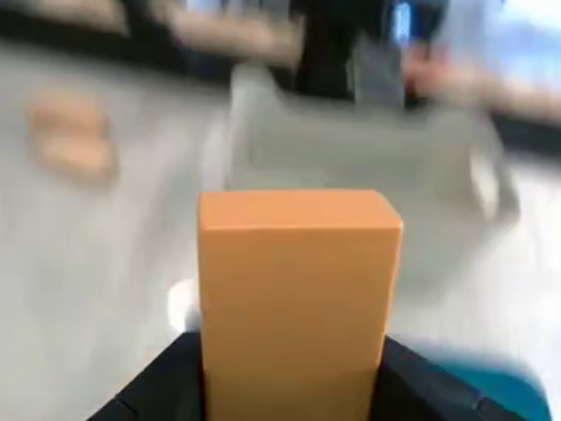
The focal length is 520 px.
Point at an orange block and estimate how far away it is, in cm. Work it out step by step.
Pixel: (297, 341)
Opposite edges: (202, 345), (383, 345)
Size in pixels = 383 - 202 = 181 px
Actual size: about 2.9 cm
Depth = focal length * actual size / size in pixels = 520 * 2.9 / 181 = 8.3 cm
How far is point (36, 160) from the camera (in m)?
0.43
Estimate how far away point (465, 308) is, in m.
0.38
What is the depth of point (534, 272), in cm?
40.9
